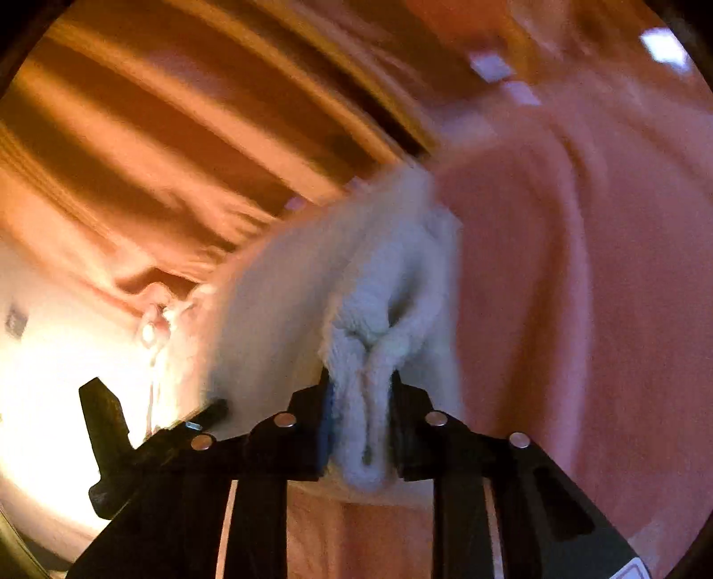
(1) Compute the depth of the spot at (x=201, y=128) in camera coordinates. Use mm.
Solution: 334 millimetres.
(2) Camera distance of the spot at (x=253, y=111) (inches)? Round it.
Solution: 11 inches.
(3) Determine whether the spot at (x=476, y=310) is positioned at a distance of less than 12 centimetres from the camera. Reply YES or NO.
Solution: NO.
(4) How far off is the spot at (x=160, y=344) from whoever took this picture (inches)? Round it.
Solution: 27 inches.
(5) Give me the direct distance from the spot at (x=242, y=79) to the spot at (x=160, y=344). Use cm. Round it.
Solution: 78 centimetres.
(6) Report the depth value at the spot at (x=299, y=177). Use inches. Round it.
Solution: 15 inches.
